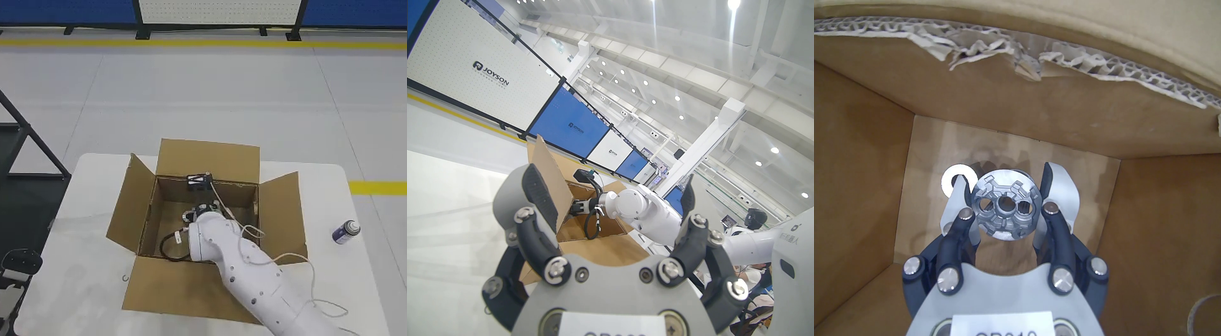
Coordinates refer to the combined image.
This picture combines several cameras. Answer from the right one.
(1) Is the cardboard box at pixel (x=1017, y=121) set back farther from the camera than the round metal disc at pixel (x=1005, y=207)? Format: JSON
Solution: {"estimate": true}
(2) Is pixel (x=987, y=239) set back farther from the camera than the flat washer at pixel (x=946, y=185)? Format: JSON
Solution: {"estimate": true}
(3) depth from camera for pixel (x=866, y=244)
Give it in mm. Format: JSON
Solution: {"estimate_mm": 167}
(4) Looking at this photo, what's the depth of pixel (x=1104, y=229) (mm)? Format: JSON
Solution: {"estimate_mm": 215}
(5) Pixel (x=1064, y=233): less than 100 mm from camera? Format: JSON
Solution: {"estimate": true}
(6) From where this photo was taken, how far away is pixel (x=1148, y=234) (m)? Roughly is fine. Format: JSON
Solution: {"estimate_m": 0.15}
